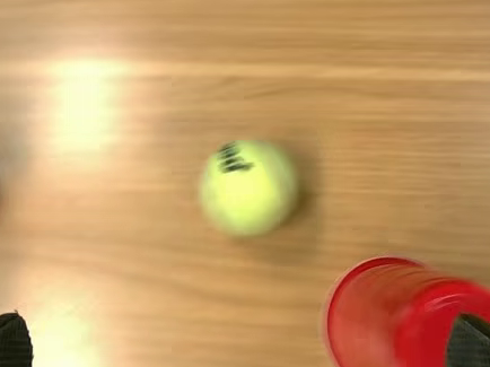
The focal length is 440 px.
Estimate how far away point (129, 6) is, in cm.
37.5
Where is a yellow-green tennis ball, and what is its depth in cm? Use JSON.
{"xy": [246, 186], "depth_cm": 26.9}
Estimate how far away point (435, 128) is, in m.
0.33
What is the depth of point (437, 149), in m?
0.33
